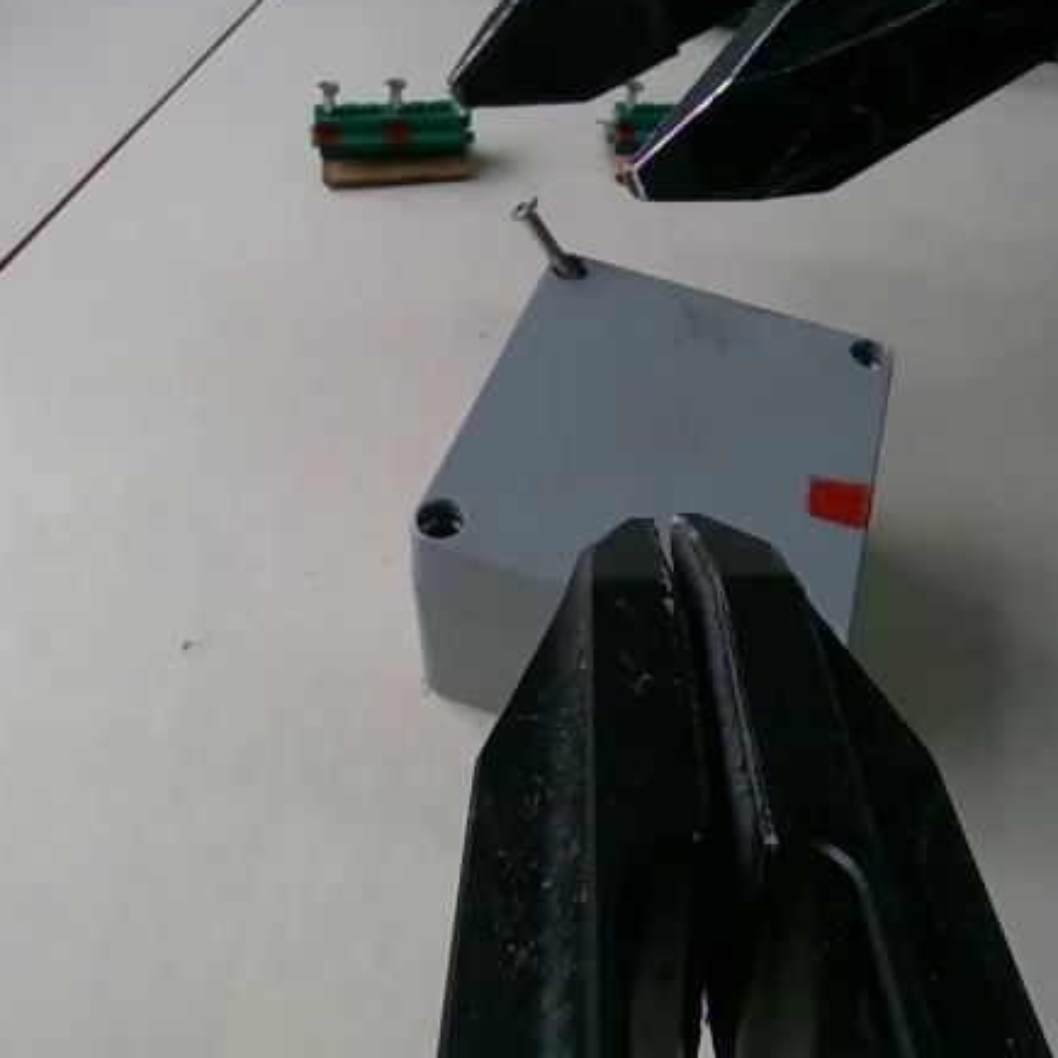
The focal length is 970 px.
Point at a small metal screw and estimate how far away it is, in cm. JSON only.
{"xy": [563, 256], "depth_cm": 18.8}
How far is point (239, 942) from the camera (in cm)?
16.3
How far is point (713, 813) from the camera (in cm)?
6.2
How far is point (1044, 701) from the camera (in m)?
0.20
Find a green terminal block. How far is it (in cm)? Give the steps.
Pixel: (385, 144)
Edge pixels: (312, 136), (470, 130)
Apparent span = √((470 - 312)² + (136 - 130)²) = 158 px
Actual span ≈ 4.7 cm
Distance from the camera = focal length · actual span / apparent span = 970 · 4.7 / 158 = 28.9 cm
